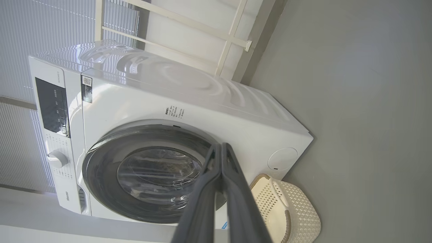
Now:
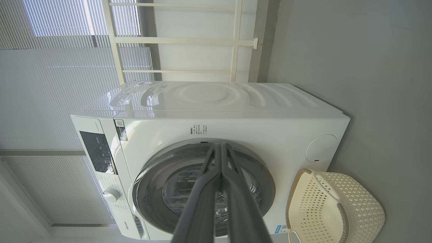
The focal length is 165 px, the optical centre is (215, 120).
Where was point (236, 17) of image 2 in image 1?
[237, 13]
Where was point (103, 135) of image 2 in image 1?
[63, 89]
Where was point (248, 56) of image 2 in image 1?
[237, 56]
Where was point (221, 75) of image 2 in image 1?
[207, 65]
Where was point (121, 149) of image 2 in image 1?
[81, 110]
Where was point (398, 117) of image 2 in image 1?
[353, 146]
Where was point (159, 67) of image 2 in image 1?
[144, 36]
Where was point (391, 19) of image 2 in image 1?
[373, 61]
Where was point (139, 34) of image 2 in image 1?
out of view
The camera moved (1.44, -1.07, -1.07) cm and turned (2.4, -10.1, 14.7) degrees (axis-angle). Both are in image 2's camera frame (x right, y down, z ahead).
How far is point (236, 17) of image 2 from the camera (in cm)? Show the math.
Same point in image 1: (237, 13)
Lens distortion: small
With the camera's turn undone = (237, 13) rotated by (-2.4, 10.1, -14.7) degrees = (239, 14)
Shift in x = 239 - 236 = 3 px, too small to triangulate
Depth by eye ≈ 99.3 cm
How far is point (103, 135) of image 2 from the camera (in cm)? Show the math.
Same point in image 1: (63, 89)
Lens distortion: too large to triangulate
Depth by eye ≈ 39.9 cm
